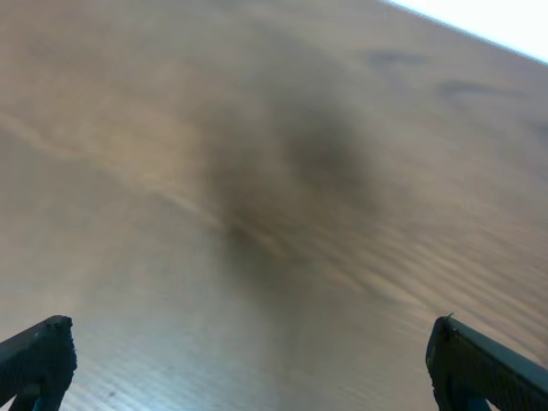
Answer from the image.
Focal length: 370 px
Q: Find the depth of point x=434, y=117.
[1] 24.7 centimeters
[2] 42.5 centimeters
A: [2]
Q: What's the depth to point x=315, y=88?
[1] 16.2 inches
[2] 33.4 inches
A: [1]
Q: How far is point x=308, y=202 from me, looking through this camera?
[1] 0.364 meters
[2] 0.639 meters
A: [1]
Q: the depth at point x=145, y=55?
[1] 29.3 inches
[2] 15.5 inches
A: [2]
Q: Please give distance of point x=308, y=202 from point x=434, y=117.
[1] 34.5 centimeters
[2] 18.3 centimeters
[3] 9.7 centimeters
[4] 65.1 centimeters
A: [2]
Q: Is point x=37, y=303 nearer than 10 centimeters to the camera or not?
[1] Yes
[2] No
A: [2]
